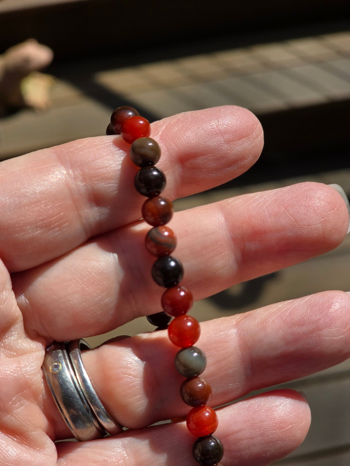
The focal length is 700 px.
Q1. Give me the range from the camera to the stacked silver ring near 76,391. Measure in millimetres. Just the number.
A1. 134

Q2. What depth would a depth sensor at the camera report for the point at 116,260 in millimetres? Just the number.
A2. 139

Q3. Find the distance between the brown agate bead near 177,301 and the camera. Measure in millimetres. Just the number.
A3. 135

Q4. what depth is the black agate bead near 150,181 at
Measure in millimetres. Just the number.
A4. 133

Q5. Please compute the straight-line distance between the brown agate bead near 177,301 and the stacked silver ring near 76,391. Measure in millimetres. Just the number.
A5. 26

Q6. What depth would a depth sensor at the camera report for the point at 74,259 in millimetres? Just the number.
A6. 139

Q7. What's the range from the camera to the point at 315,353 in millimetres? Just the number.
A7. 135

